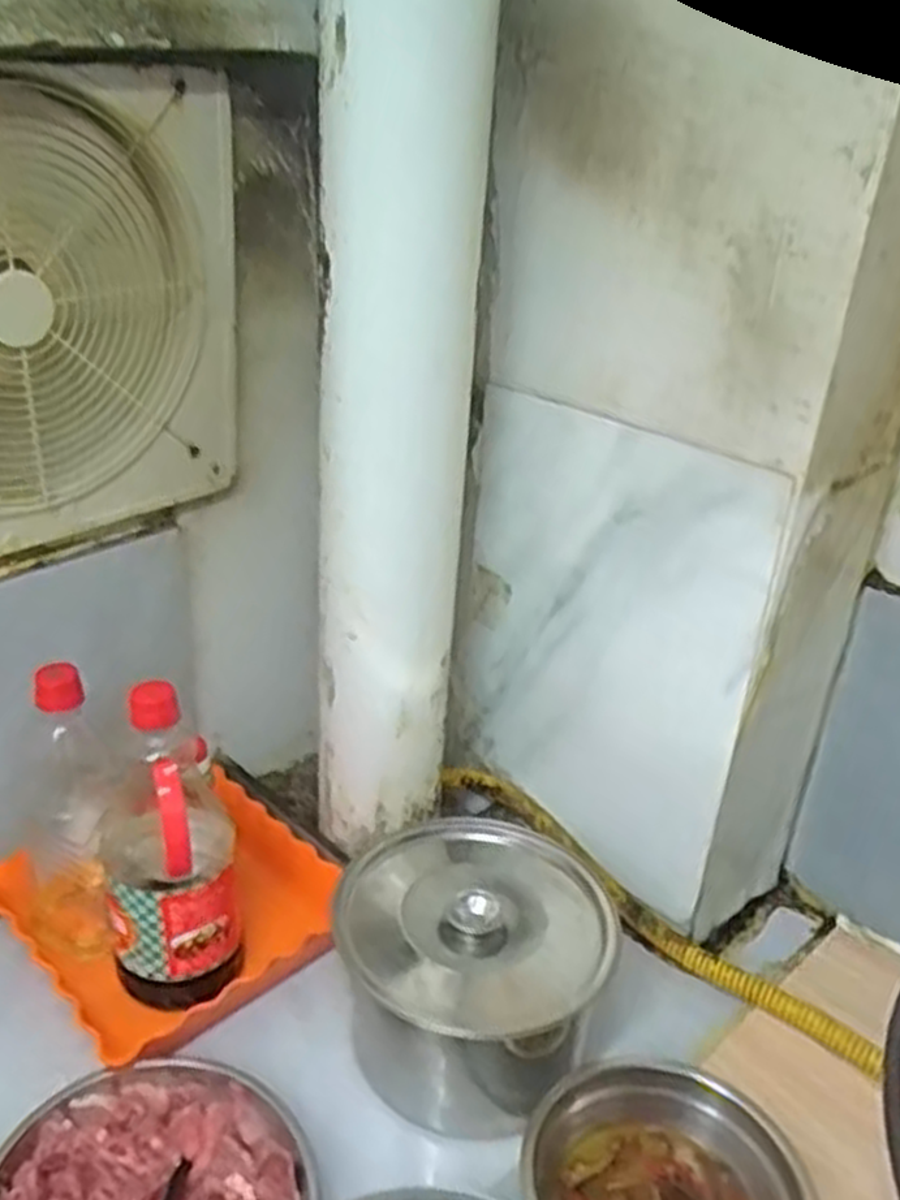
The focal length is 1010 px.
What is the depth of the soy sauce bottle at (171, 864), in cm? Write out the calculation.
Opposite edges: (156, 678), (179, 1009)
True size ~ 24.8 cm
Apparent size = sqrt((179 - 156)**2 + (1009 - 678)**2) = 332 px
Depth = focal length * true size / apparent size = 1010 * 24.8 / 332 = 75.4 cm
